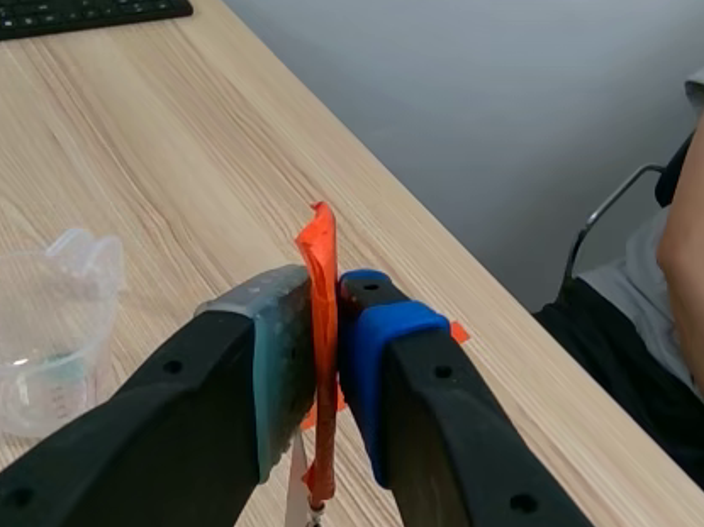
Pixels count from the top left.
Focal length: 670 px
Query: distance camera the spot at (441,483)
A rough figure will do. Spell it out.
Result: seventy-four millimetres
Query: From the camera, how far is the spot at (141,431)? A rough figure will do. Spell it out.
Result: seventy-four millimetres
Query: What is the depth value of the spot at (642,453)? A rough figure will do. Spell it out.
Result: four hundred eighty-nine millimetres
